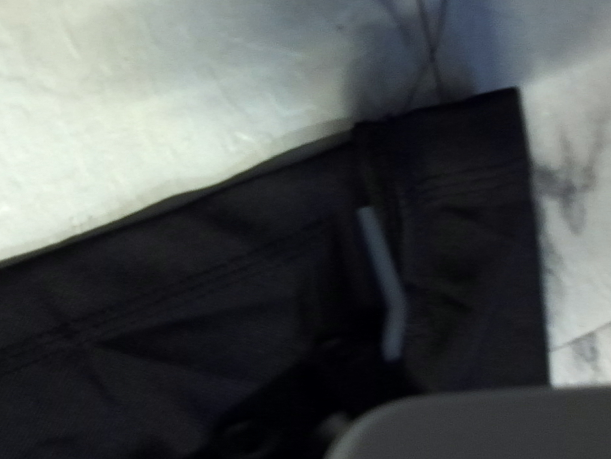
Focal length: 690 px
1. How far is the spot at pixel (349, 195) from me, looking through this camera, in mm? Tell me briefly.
Its depth is about 186 millimetres.
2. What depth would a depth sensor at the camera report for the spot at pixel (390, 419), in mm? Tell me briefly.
77 millimetres or so.
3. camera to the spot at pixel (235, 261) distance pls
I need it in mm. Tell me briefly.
I'd say 178 millimetres.
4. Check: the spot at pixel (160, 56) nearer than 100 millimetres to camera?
Nope
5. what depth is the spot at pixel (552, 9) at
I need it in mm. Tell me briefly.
Somewhere near 202 millimetres.
